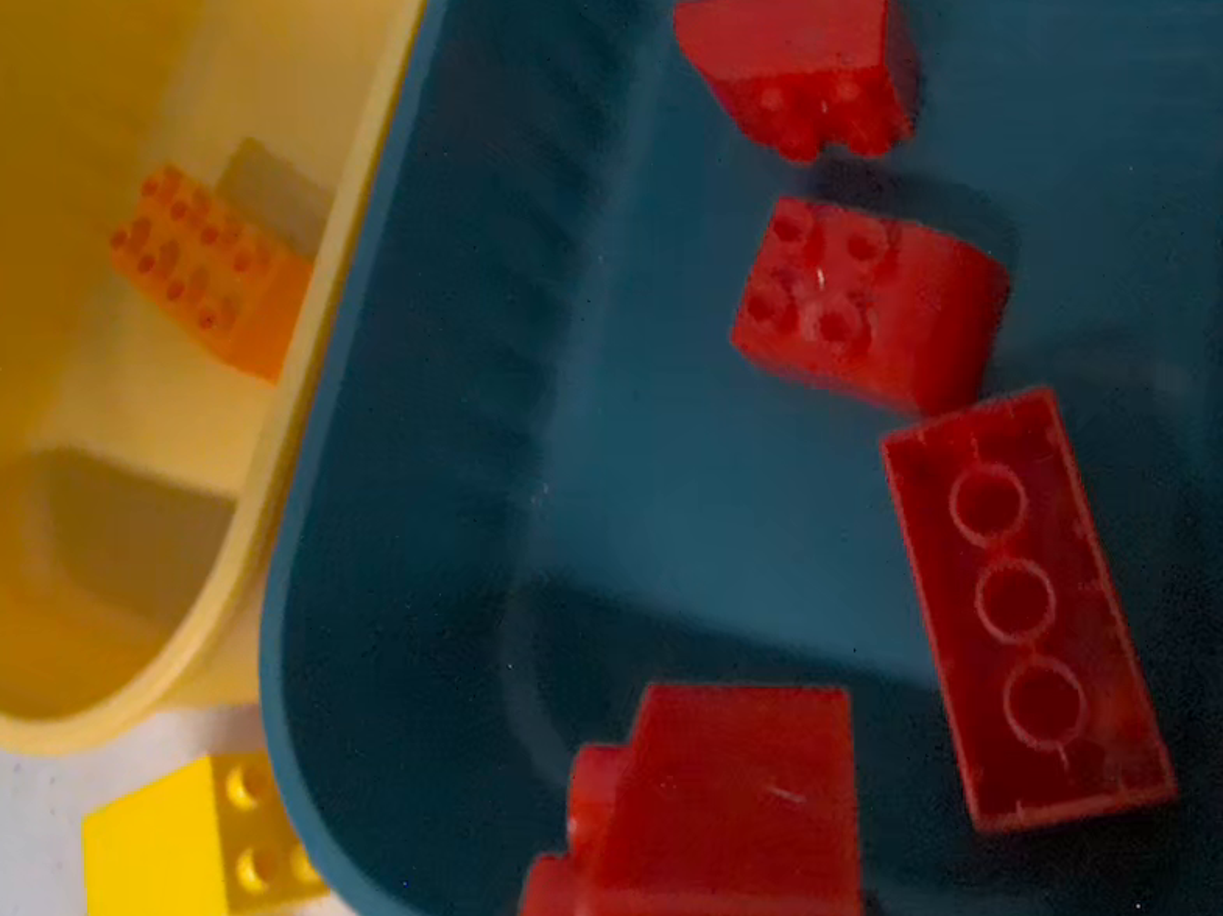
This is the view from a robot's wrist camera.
Is the glossy red block located at (1013, 578) more than 2 centimeters wide? -> yes
In which horizontal direction must the glossy red block located at (1013, 578) be translated to be centred in the frame? -> left
